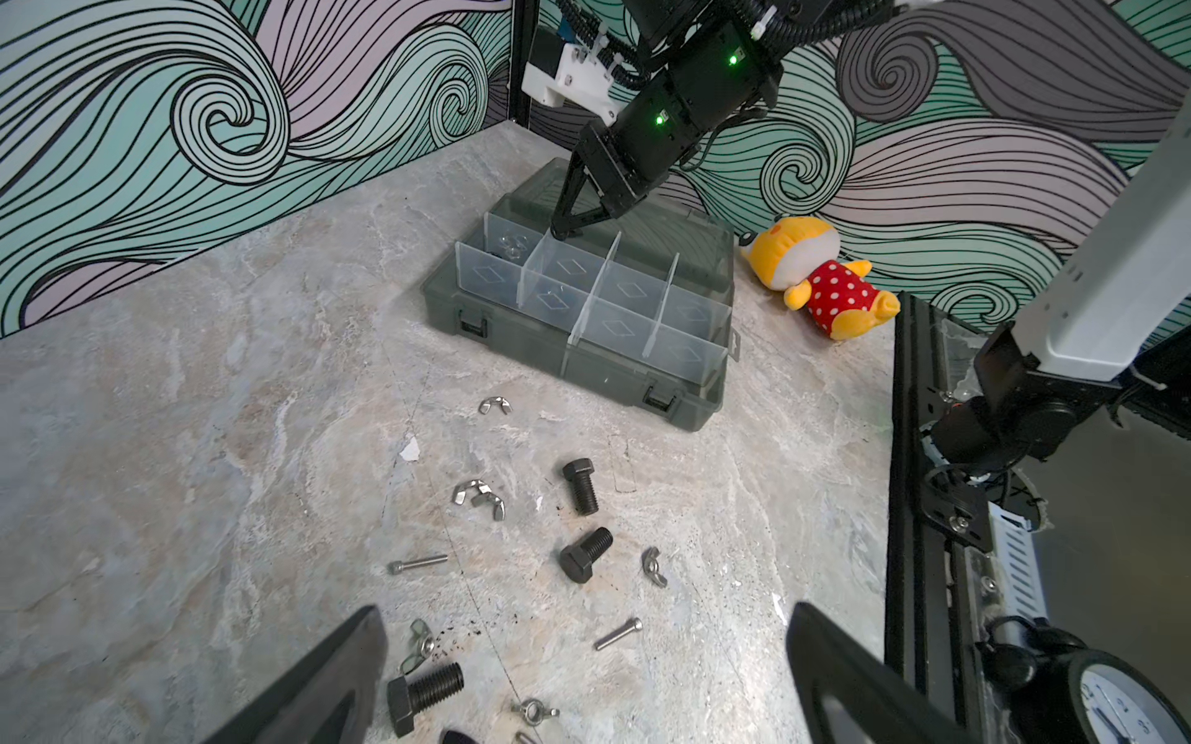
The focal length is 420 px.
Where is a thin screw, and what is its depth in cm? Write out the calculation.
Pixel: (630, 626)
Endpoints: (594, 645), (641, 621)
Span in the image = √((641 − 594)² + (645 − 621)²) = 53 px
Actual span ≈ 3.6 cm
Depth = focal length × actual span ÷ span in the image = 420 × 3.6 ÷ 53 = 28.5 cm
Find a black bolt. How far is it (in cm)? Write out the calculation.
Pixel: (580, 553)
Endpoints: (565, 571), (611, 543)
Span in the image = √((611 − 565)² + (571 − 543)²) = 54 px
Actual span ≈ 4.0 cm
Depth = focal length × actual span ÷ span in the image = 420 × 4.0 ÷ 54 = 31.1 cm
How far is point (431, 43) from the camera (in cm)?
58.8
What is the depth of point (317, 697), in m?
0.070
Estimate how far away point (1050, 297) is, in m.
0.340
